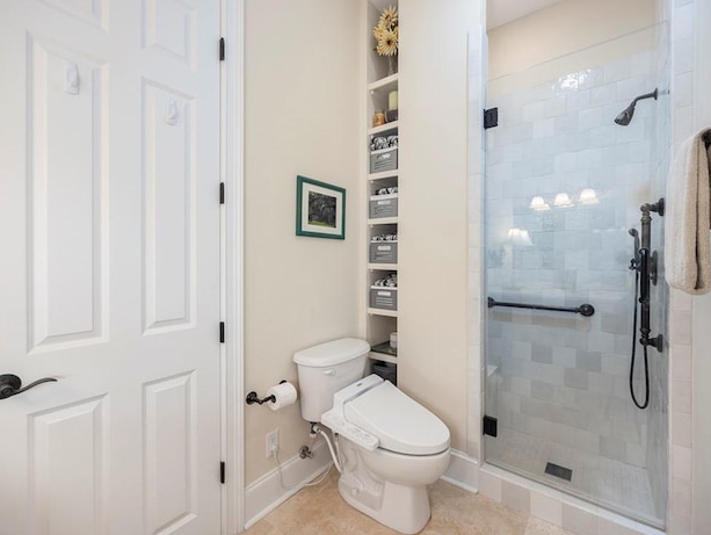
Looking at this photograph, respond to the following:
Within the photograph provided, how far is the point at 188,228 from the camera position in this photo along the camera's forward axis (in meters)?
1.28

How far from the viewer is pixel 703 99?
1217 mm

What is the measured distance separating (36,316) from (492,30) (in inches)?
113

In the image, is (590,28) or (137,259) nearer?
(137,259)

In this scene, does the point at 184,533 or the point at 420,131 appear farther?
the point at 420,131

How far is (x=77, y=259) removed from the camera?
101 cm

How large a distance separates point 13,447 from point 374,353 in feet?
5.37

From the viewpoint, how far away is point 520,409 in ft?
6.02

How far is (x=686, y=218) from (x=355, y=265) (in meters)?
1.50

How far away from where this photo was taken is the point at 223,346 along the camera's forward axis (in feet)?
4.59

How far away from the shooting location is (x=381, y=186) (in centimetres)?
223

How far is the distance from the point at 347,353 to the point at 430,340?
0.49 metres

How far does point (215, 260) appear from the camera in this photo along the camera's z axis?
4.49 feet

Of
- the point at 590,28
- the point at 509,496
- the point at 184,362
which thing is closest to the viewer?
the point at 184,362

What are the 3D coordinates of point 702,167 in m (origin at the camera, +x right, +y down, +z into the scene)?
(1.05, -0.30, 1.03)

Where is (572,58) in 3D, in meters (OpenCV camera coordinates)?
(1.08, -1.04, 1.68)

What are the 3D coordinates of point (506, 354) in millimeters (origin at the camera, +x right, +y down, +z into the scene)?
(830, 479, 1866)

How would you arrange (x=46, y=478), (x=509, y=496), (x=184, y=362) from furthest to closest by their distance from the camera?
1. (x=509, y=496)
2. (x=184, y=362)
3. (x=46, y=478)

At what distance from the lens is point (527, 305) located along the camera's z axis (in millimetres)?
1839

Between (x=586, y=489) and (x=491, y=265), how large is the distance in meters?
1.12

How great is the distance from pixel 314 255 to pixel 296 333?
1.41 feet

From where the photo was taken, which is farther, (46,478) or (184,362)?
(184,362)

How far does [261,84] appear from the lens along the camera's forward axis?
5.07 feet
